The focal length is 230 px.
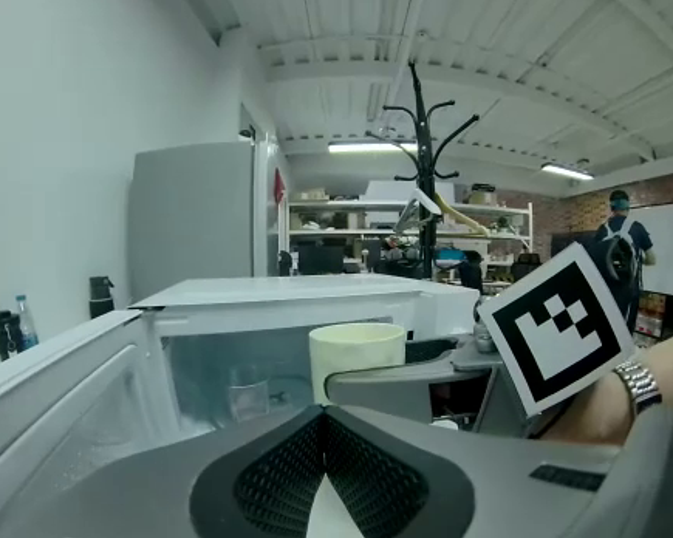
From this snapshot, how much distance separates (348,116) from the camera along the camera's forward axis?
2891 mm

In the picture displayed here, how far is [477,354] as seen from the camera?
0.124 m

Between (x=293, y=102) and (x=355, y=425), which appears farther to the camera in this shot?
(x=293, y=102)

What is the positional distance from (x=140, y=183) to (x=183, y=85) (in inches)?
32.54

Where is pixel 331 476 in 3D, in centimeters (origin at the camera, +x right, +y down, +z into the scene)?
(-0.1, 9.8, 8.6)

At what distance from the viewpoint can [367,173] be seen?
3.725m

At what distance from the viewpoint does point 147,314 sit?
0.186 m

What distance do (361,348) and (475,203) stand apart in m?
4.041

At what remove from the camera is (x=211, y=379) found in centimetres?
40.7

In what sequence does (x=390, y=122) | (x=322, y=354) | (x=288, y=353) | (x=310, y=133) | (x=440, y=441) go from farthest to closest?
(x=310, y=133)
(x=390, y=122)
(x=288, y=353)
(x=322, y=354)
(x=440, y=441)

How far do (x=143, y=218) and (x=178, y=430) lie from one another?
2.773ft

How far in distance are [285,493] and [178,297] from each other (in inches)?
9.51

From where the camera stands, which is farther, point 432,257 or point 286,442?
point 432,257

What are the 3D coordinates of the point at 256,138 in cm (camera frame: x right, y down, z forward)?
(-63.7, -107.0, 171.0)

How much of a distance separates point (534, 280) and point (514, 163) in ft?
16.141

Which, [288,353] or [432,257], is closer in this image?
[288,353]

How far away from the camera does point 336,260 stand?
3149 mm

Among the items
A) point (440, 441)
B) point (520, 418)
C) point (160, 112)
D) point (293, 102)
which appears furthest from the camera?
point (293, 102)

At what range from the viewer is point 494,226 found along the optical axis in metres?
3.462

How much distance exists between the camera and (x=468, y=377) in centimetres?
11.4

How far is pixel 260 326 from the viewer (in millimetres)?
237

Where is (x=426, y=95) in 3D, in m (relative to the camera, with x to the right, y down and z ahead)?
(1.047, -2.016, 2.301)

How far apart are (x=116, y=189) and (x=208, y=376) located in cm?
87.4
